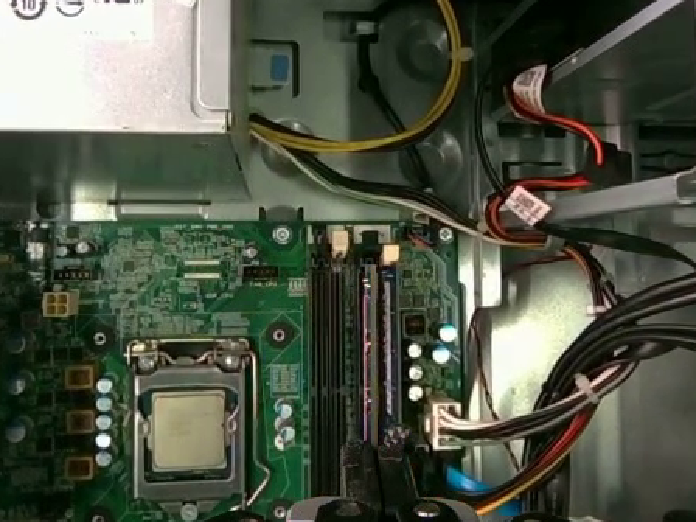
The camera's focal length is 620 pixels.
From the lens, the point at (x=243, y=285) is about 266 mm away.
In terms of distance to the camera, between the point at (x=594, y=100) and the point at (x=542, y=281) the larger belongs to the point at (x=542, y=281).
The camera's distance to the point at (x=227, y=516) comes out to 106 mm.
